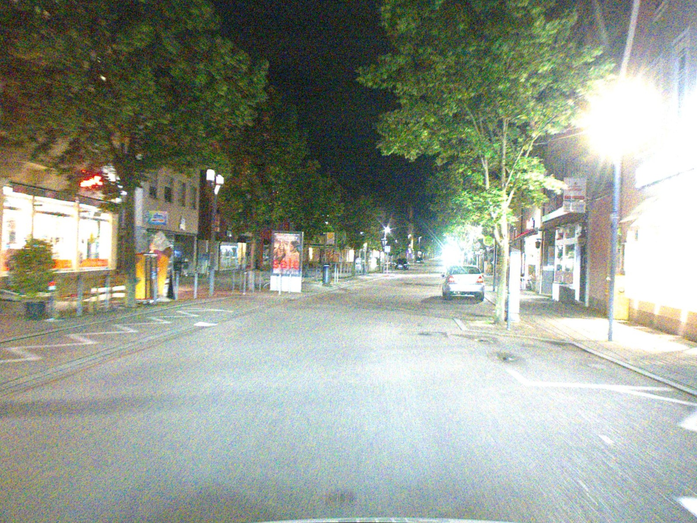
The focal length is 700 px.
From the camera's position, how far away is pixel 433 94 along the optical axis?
53.2 ft

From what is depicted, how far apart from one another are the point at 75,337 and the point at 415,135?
321 inches

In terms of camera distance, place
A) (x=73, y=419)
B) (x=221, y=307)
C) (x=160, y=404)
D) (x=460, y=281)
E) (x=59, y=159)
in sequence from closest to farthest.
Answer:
1. (x=73, y=419)
2. (x=160, y=404)
3. (x=221, y=307)
4. (x=59, y=159)
5. (x=460, y=281)

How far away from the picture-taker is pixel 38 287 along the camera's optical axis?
48.7 ft

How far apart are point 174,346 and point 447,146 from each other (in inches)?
397

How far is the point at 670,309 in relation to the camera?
16.6 meters

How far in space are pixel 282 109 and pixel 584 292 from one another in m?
15.0

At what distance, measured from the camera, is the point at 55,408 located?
23.1 feet

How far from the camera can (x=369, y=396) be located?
26.3 feet

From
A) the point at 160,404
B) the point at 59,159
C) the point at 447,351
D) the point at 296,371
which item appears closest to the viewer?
the point at 160,404

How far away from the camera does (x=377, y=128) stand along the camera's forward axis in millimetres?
17576

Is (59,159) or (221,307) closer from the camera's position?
(221,307)

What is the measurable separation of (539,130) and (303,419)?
11.6 metres

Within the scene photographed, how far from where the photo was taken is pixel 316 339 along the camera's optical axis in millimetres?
13697

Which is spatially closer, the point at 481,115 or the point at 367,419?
the point at 367,419

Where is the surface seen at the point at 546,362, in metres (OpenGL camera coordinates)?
(3.18, -1.55, -11.29)

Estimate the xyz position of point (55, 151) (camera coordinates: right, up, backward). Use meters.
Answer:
(-9.27, 3.32, -22.33)

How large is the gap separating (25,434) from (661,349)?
11186mm

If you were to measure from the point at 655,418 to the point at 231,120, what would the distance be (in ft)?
44.4

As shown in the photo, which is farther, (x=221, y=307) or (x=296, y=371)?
(x=221, y=307)

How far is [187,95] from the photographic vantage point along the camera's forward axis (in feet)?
57.8

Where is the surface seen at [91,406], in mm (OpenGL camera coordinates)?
(-2608, -1402, -7176)

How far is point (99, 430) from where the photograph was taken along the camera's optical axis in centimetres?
626
